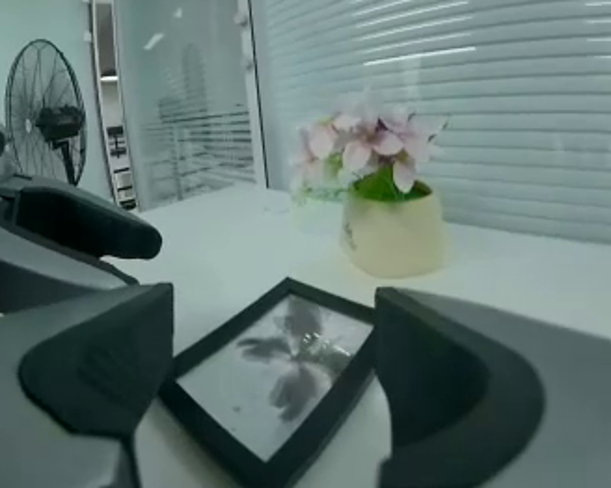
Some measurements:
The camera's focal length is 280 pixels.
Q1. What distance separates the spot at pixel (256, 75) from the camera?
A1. That's 57.8 centimetres.

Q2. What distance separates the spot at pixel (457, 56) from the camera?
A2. That's 30.6 centimetres.

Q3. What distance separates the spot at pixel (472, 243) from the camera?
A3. That's 35.9 centimetres.

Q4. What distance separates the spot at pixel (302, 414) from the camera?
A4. That's 17.4 centimetres.

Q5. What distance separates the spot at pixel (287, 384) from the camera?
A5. That's 19.5 centimetres.

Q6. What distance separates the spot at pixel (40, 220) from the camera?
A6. That's 13.4 centimetres.

